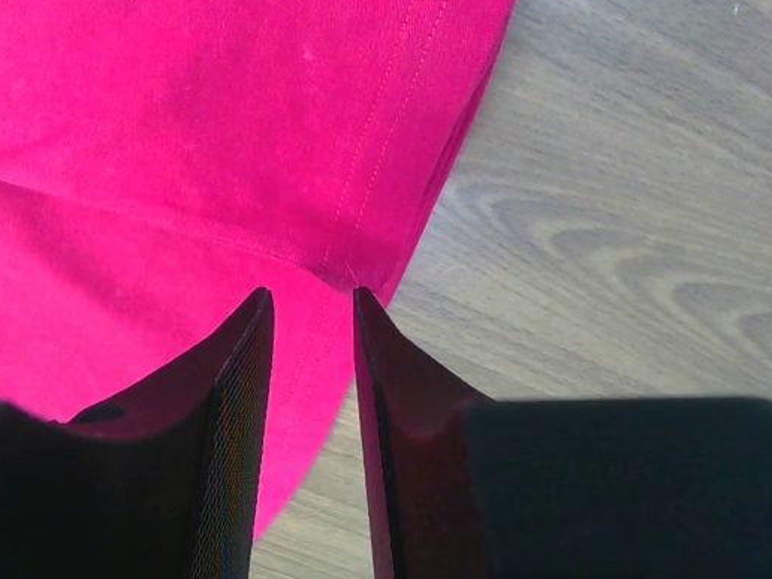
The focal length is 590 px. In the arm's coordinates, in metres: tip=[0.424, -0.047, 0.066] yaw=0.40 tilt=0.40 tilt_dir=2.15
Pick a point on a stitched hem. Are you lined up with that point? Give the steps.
Stitched hem: pixel (374, 160)
Spot straight below the gripper: (325, 225)
Error right in the picture ≈ 0.015 m
Error up in the picture ≈ 0.022 m
Picture right, in the arm's axes = (cos(yaw), sin(yaw)) = (cos(0.40), sin(0.40)) = (0.921, 0.389)
Picture up, in the arm's axes = (-sin(yaw), cos(yaw)) = (-0.389, 0.921)
Move = error right × picture right + error up × picture up = 0.015 × (0.921, 0.389) + 0.022 × (-0.389, 0.921) = (0.005, 0.026) m
New position = tip + move = (0.424, -0.047) + (0.005, 0.026) = (0.429, -0.021) m
Distance to move = √(0.005² + 0.026²) = 0.026 m
Lined up (within 0.02 m)? 0.026 ≥ 0.02, so no
